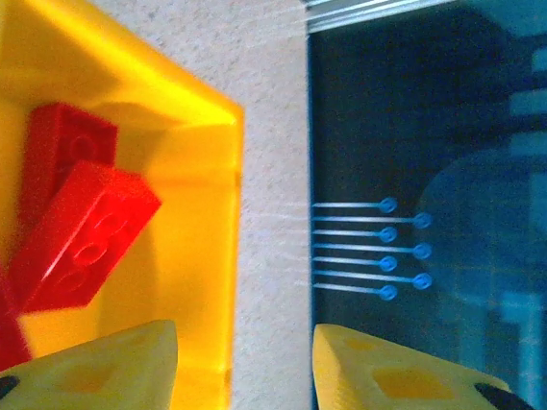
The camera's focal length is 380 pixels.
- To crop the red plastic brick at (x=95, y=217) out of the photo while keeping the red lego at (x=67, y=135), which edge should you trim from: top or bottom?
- bottom
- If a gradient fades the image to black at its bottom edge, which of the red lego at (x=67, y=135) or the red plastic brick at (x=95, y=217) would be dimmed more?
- the red plastic brick
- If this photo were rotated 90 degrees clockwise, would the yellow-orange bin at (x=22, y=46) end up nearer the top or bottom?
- top
